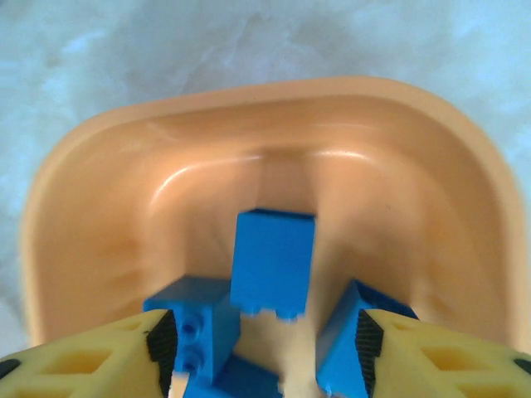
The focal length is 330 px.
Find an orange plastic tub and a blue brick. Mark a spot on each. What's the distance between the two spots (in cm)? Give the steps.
Orange plastic tub: pixel (138, 195), depth ~ 15.9 cm
Blue brick: pixel (274, 246), depth ~ 13.2 cm
Difference across the image ~ 6.9 cm
Depth difference = 15.9 - 13.2 = 2.7 cm
Distance = sqrt(difference across the image**2 + depth difference**2) = sqrt(6.9**2 + 2.7**2) = 7.4 cm
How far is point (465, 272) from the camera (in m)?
0.117
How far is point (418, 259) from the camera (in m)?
0.149
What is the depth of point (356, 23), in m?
0.153
